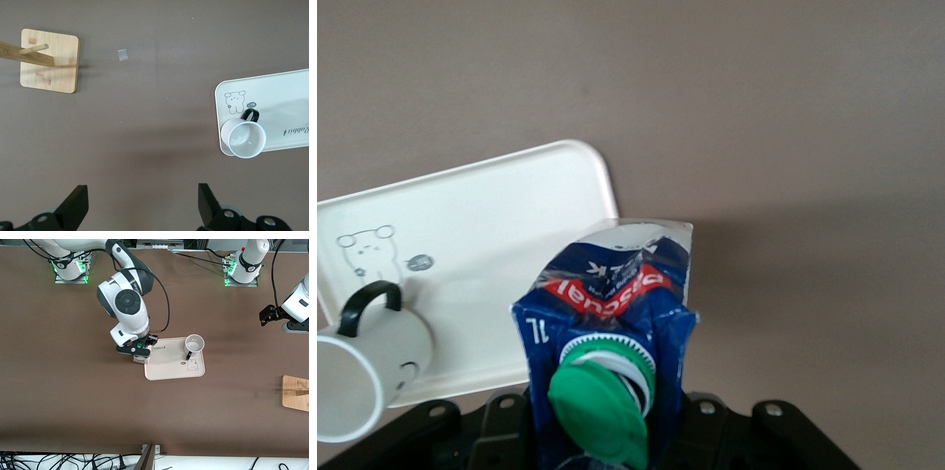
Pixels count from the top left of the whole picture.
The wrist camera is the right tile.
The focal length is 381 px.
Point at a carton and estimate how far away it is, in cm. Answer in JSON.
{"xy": [612, 312], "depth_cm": 11.2}
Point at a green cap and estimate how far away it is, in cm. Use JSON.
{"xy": [601, 410], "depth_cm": 9.8}
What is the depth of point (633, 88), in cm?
33.8
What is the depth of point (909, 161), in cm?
34.1
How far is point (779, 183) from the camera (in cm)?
34.9
